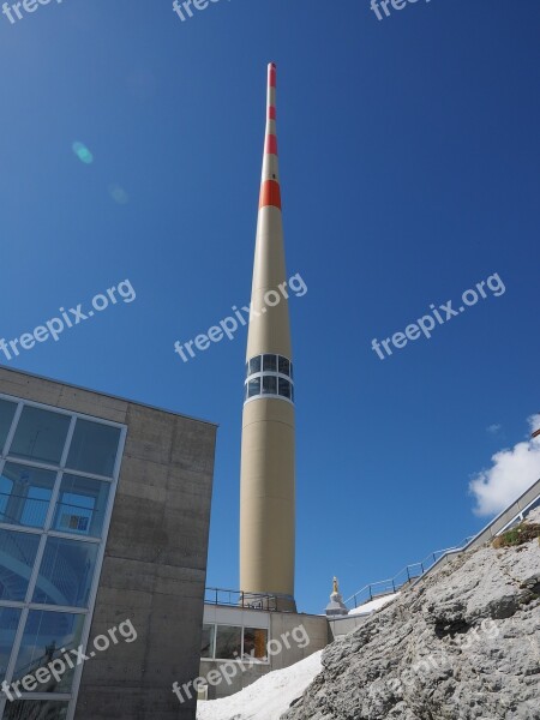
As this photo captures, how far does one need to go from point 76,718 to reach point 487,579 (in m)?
10.3

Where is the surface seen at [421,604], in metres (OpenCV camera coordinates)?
(3.53, 5.68, 12.75)

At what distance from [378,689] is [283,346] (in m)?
30.7

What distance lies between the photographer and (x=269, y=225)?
45875 millimetres

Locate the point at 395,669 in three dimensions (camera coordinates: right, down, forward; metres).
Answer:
(2.49, 6.13, 10.88)

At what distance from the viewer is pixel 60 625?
554 inches

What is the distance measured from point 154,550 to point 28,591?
3.53 metres

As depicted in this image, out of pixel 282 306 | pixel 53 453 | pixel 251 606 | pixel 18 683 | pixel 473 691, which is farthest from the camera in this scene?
pixel 282 306

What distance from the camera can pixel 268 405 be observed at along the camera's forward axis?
37.4 m

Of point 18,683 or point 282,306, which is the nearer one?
point 18,683

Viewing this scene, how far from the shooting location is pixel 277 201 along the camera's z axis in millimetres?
47781

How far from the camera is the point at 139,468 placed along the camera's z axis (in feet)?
55.7

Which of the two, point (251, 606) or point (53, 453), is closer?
point (53, 453)

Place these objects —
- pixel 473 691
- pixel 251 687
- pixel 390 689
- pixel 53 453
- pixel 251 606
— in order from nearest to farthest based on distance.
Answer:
1. pixel 473 691
2. pixel 390 689
3. pixel 53 453
4. pixel 251 687
5. pixel 251 606

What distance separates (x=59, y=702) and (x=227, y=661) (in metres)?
11.6

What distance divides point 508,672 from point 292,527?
27086 millimetres

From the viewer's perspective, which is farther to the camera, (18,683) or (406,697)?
(18,683)

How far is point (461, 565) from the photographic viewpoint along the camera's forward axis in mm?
13352

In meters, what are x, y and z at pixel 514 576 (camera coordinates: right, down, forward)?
(4.58, 4.06, 10.29)

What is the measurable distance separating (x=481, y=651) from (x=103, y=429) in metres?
12.0

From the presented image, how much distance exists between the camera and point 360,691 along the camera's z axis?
1107 centimetres

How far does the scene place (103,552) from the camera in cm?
1534

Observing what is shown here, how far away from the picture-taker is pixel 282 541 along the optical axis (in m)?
33.8
